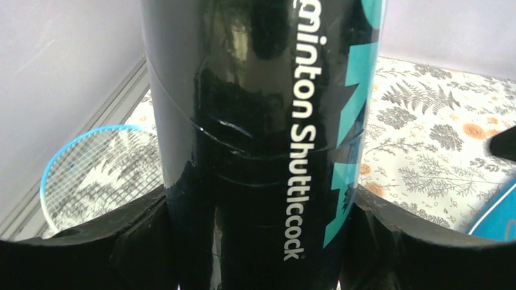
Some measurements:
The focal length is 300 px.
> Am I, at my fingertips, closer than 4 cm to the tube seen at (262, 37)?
Nope
